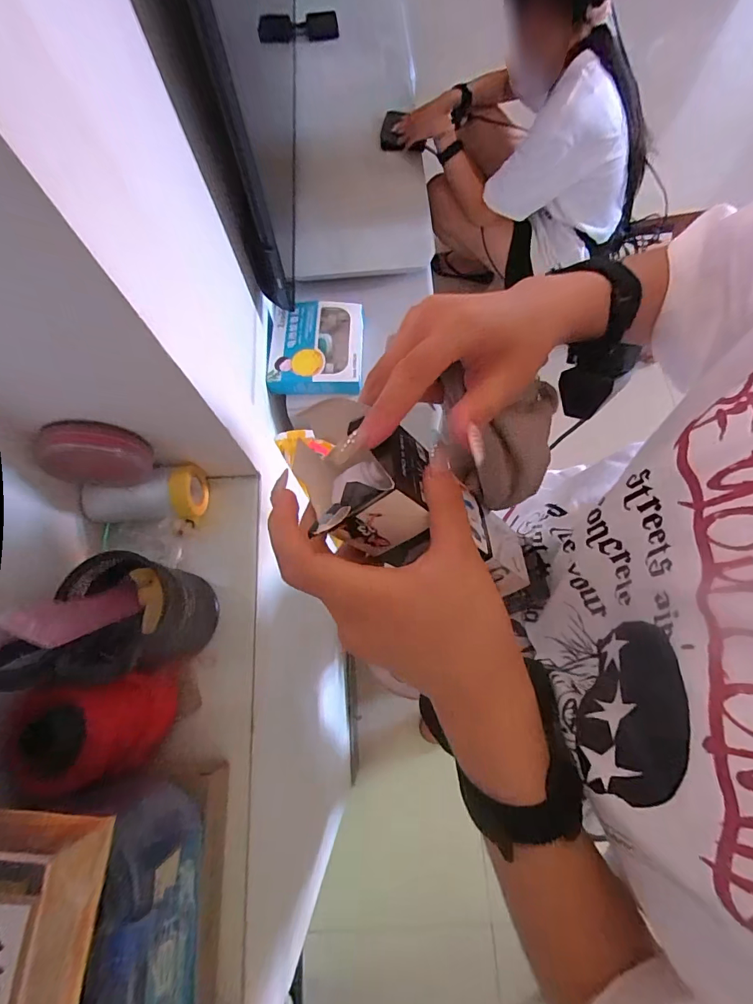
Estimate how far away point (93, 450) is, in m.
0.345
